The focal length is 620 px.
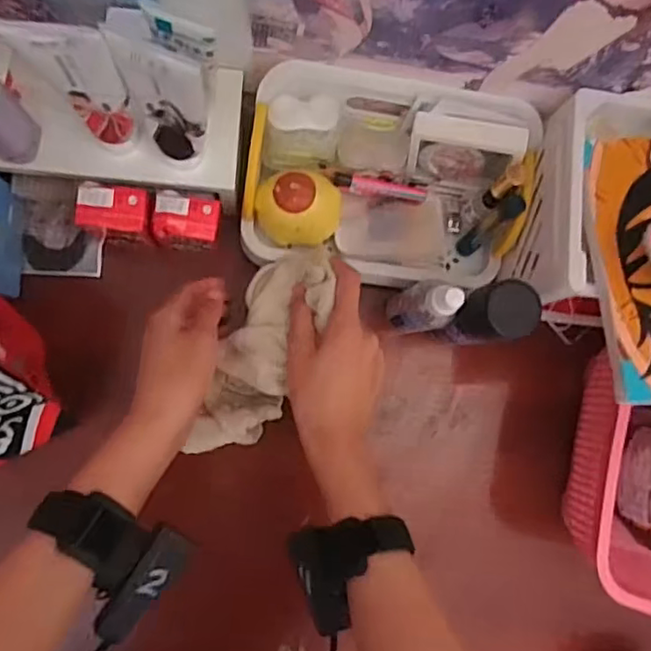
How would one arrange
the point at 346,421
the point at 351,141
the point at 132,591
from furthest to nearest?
the point at 351,141 > the point at 346,421 > the point at 132,591

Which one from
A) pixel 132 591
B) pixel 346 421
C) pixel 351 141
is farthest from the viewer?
pixel 351 141

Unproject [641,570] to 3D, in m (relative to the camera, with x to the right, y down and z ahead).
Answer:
(0.262, 0.203, 0.511)

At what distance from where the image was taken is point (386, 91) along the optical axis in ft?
1.55

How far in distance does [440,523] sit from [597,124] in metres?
0.36

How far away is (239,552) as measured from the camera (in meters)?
0.61

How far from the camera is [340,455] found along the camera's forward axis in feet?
1.38

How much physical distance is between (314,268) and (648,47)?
26.4 cm

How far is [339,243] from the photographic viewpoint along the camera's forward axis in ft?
1.74

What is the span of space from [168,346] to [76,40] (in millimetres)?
186

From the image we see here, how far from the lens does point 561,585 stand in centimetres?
67.7

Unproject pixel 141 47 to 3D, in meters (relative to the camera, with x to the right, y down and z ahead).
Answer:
(-0.095, -0.143, 0.317)

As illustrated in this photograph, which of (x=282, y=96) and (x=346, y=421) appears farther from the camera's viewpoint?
(x=282, y=96)

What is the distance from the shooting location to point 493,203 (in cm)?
51.8

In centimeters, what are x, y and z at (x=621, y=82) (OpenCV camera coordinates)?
(21.2, -17.4, 44.1)

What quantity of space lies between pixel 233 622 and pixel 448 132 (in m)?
0.49

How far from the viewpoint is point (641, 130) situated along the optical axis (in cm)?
46.0

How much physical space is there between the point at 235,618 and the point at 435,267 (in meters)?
0.38

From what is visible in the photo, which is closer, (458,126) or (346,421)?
(346,421)

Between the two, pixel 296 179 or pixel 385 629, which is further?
pixel 296 179

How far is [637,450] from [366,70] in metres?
0.38

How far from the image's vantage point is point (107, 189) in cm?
45.6

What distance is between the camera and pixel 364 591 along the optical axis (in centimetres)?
38.4
